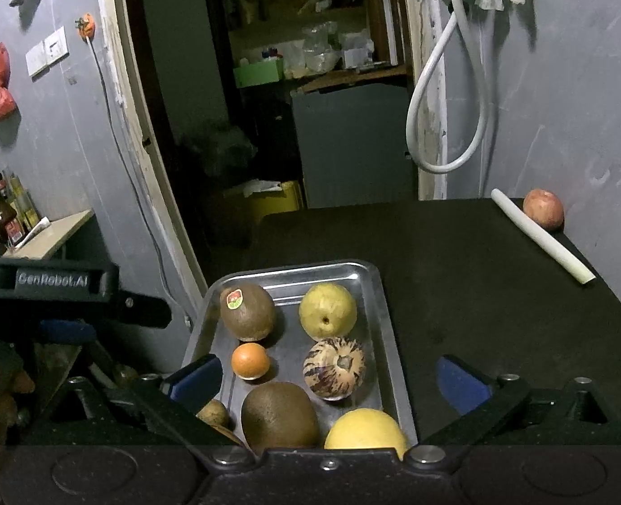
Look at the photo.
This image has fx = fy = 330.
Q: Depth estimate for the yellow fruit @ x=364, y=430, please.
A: Approximately 19.0 centimetres.
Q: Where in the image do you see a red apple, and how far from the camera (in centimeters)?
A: x=543, y=208, 40.8 centimetres
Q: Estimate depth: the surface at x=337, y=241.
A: The depth is 48.4 centimetres.
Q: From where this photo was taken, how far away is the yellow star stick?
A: This image doesn't seem to have a yellow star stick in it.
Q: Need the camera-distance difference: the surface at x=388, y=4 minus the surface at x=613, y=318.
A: My estimate is 118.3 centimetres.
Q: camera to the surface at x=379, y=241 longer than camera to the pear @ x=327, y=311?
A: Yep.
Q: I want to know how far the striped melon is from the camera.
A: I'd say 25.2 centimetres.
